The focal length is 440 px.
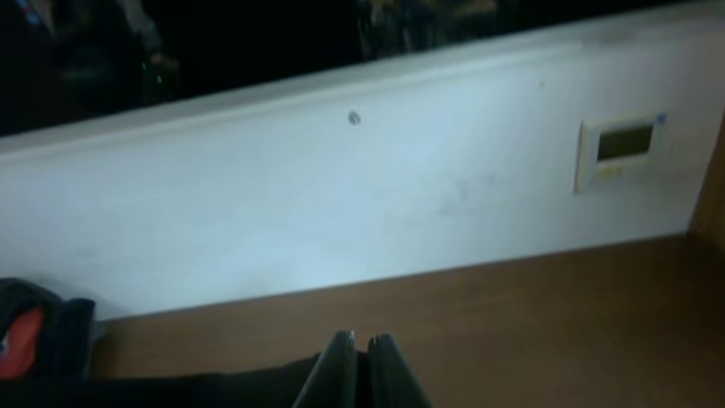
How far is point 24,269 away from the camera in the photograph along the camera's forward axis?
2.637 feet

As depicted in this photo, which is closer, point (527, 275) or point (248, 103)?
point (248, 103)

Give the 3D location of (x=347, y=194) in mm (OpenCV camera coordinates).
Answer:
(-25, -16, 726)

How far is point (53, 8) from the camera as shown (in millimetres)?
625

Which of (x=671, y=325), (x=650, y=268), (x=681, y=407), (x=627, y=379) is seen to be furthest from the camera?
(x=650, y=268)

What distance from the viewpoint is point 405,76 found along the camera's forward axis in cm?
62.2

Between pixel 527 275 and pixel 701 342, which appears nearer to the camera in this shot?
pixel 701 342

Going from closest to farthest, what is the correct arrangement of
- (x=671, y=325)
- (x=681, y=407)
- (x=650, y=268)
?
(x=681, y=407)
(x=671, y=325)
(x=650, y=268)

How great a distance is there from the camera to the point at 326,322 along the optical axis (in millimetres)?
773

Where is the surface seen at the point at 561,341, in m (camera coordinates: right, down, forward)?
(0.301, 0.207, 0.661)

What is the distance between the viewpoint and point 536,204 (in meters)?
0.748

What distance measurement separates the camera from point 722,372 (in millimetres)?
580

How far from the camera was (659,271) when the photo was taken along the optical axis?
73.2 cm

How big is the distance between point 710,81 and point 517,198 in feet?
1.053

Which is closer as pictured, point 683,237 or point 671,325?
point 671,325

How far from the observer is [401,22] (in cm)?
64.7

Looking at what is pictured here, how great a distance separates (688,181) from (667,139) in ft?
0.345

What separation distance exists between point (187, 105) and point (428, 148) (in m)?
0.381

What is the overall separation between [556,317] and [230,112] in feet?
1.952

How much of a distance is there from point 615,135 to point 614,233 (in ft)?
0.691

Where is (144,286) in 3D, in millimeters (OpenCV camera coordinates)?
(-417, 157, 834)

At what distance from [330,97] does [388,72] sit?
0.094m

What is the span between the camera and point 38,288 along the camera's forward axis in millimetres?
794
